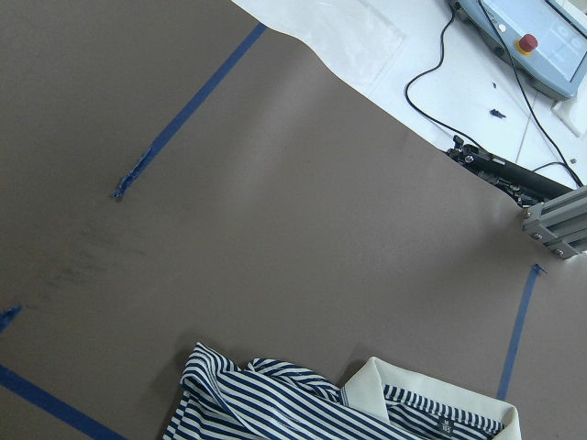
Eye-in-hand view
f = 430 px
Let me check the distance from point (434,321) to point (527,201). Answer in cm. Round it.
30
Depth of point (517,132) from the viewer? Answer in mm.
717
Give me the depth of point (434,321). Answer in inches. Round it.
16
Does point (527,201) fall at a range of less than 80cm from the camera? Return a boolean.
True
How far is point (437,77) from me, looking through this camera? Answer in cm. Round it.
69
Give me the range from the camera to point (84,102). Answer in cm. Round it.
37
